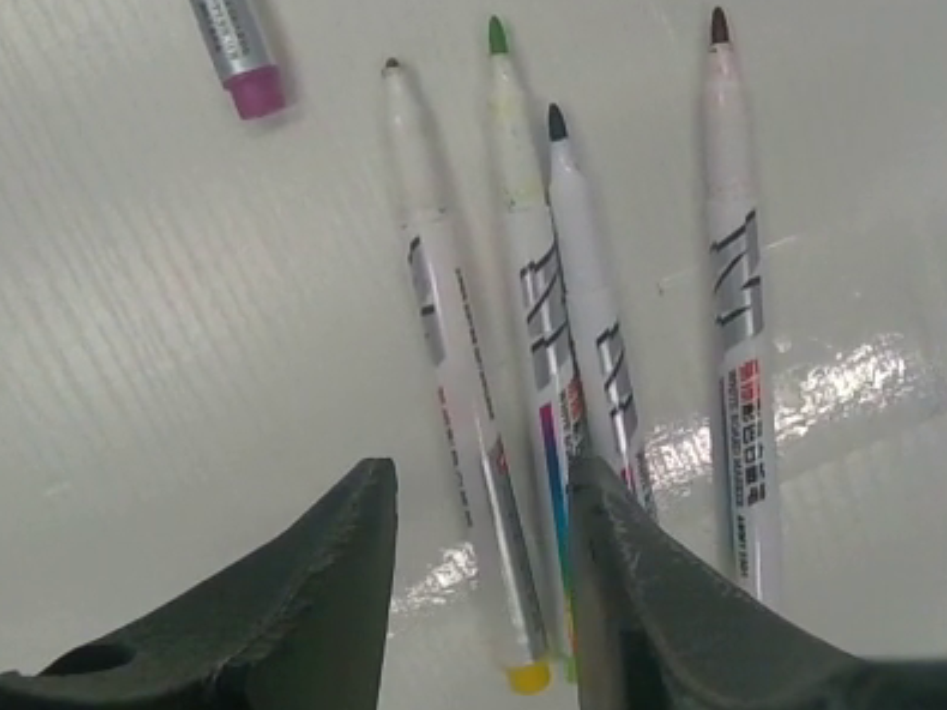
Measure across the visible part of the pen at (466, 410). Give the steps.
Actual size ≈ 13.1 cm
Edges: (390, 60), (528, 691)
Apparent size = √((528 - 390)² + (691 - 60)²) = 646 px
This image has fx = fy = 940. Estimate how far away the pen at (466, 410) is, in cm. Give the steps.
Distance = focal length × actual size / apparent size = 940 × 13.1 / 646 = 19.1 cm
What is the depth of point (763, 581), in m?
0.193
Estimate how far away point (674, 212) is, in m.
0.186
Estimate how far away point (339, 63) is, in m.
0.176
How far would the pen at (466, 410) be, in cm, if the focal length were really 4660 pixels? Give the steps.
Distance = focal length × actual size / apparent size = 4660 × 13.1 / 646 = 94.5 cm
